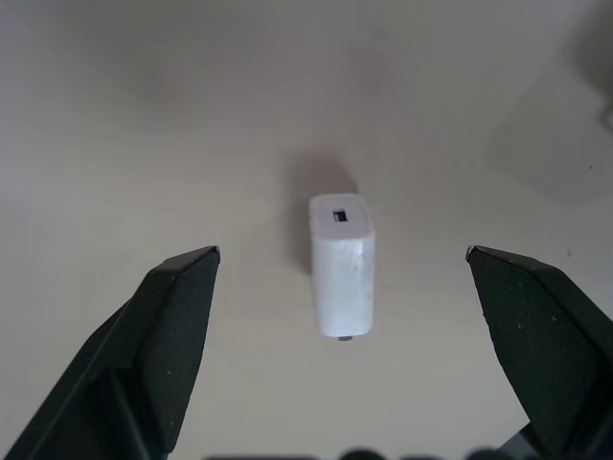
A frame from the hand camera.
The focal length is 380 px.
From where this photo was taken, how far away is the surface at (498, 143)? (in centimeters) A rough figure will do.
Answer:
15 centimetres.
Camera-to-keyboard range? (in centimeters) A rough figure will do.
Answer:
I can't spot any keyboard.
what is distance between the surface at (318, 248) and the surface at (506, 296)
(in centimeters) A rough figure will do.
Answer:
6 centimetres.
